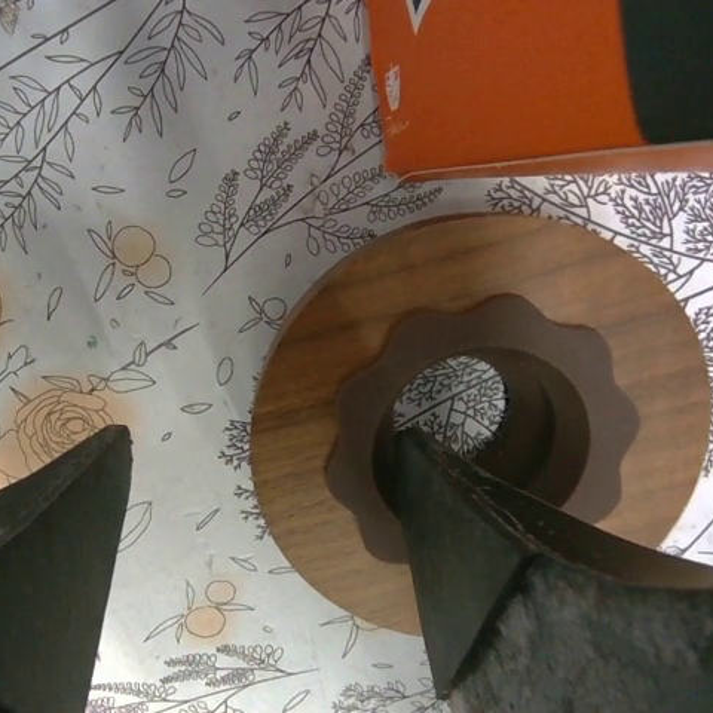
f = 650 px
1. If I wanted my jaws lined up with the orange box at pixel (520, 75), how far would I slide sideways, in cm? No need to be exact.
Right: 3 cm.
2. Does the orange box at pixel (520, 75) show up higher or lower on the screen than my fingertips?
Higher.
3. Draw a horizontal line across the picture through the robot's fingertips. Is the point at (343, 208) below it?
No.
